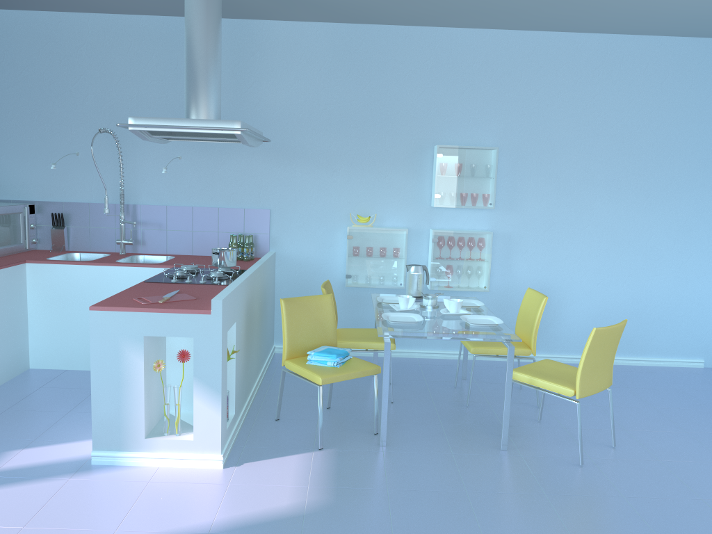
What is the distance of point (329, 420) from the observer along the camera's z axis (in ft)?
11.5

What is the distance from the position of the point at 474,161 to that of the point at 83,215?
9.72ft

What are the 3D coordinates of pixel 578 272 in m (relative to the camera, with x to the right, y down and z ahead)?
(1.73, 0.04, 4.78)

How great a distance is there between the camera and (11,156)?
182 inches

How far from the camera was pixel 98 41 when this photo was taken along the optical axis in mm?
4521

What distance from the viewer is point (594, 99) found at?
4.60 metres

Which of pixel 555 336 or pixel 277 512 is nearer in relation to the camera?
pixel 277 512

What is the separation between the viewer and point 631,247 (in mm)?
4751

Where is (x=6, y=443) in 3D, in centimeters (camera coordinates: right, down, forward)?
(-174, 88, 307)

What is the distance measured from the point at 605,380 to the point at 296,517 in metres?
1.73

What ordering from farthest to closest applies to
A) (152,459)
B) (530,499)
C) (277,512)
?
(152,459) → (530,499) → (277,512)

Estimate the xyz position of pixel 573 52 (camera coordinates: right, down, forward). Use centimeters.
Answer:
(161, -158, 455)

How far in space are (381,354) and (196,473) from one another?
223 centimetres

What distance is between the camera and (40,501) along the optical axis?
2.54 m

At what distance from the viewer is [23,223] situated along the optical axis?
4.50 metres

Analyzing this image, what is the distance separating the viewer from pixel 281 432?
10.9ft

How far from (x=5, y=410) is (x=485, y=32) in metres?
4.02

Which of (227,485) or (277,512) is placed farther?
(227,485)

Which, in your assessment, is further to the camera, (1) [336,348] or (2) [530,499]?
(1) [336,348]

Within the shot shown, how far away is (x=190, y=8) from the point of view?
345cm

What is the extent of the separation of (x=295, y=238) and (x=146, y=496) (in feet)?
8.10

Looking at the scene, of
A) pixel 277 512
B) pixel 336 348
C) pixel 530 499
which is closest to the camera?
pixel 277 512

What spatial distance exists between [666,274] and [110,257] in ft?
13.7
